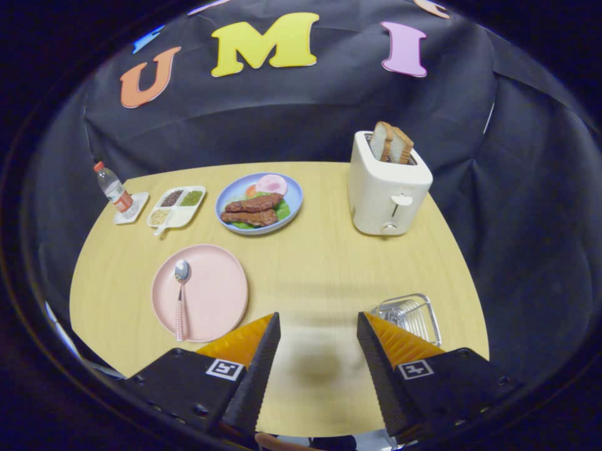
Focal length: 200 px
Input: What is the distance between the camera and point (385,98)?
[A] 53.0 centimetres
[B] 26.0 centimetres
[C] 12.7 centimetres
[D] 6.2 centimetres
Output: A
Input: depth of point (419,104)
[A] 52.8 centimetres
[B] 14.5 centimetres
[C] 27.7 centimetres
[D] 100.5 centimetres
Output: A
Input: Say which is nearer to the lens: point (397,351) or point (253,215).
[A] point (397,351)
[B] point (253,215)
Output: A
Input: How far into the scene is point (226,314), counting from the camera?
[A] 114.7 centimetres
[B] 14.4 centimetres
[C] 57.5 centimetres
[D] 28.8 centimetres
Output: D
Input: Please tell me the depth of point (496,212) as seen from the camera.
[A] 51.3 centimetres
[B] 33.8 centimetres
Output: A
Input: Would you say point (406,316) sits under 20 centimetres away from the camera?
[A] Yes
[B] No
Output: B
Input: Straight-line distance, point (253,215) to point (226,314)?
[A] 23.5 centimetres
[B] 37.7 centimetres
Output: A
